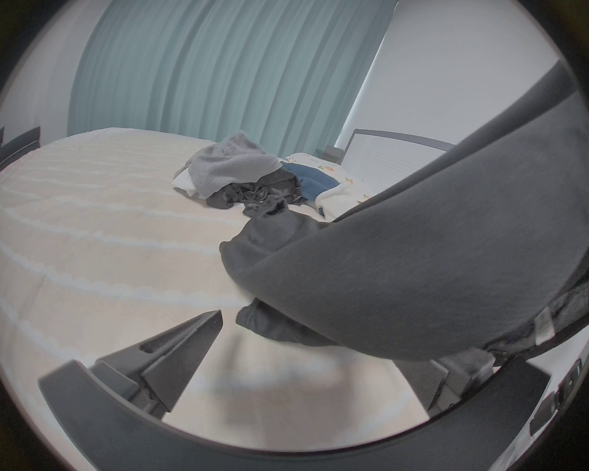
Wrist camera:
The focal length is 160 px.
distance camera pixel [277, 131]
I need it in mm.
1293 mm.
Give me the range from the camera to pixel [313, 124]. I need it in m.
1.340 m.
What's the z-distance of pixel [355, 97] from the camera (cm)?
118.4 cm.
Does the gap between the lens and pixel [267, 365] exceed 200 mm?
No.
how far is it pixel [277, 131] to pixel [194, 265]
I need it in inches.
58.9 in.
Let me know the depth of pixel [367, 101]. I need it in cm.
101.5 cm.
